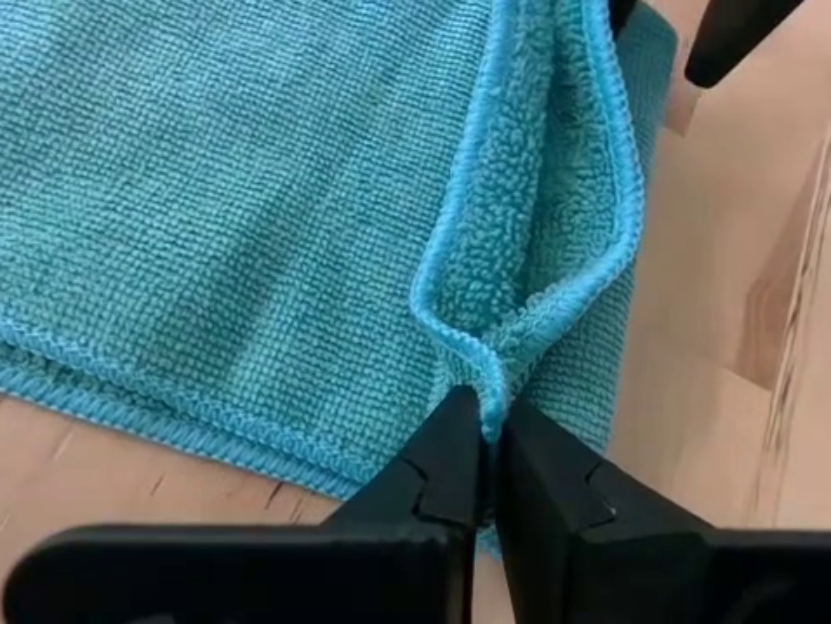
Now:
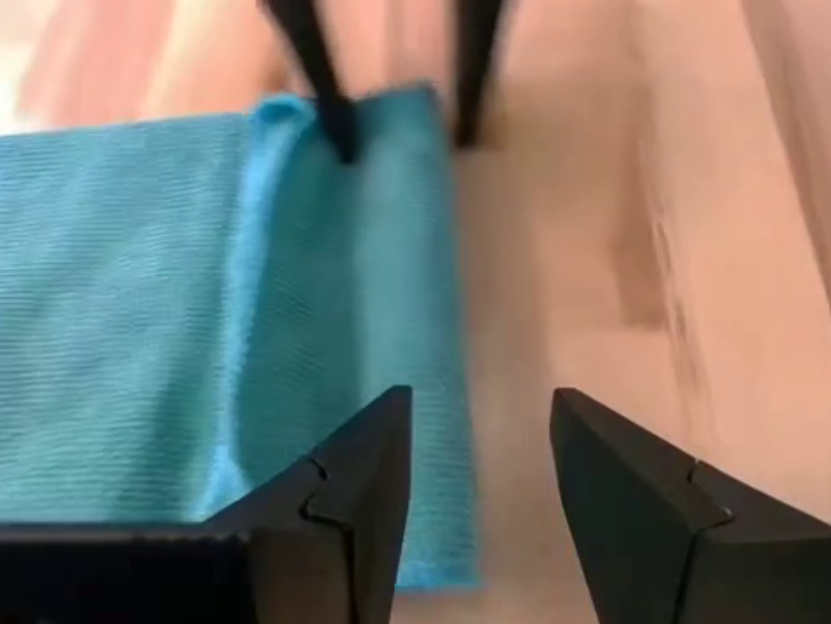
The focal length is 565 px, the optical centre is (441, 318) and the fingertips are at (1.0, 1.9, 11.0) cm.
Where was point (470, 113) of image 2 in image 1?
[705, 79]
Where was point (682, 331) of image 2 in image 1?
[784, 398]
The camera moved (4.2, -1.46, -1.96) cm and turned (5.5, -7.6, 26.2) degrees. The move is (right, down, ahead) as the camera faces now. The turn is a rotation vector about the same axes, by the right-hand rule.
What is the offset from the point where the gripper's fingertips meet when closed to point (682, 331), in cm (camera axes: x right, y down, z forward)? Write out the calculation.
In image 1: (784, 398)
Lens distortion: small
With the camera's turn undone = (784, 398) rotated by (-5.5, 7.6, -26.2) degrees = (909, 267)
Parallax in x = 909 - 682 = 227 px
Pixels from centre = 909 - 441 = 468 px
Depth = (focal length × move right - pixels from centre × move ahead) / parallax = (565 × 4.2 - 468 × (-1.96)) / 227 = (2373 - (-917.28)) / 227 = 3290.28 / 227 = 14.5 cm
Right of the camera = (x - centre x) × depth / focal length = (682 - 441) × 14.5 / 565 = 6.2 cm
Down from the camera = (y - centre y) × depth / focal length = (331 - 318) × 14.5 / 565 = 0.3 cm
Offset = (right, down, depth) - fingertips = (6.2, 0.3, 14.5) - (1.0, 1.9, 11.0) = (5.2, -1.6, 3.5) cm
Would closing now pinch that exact spot? no
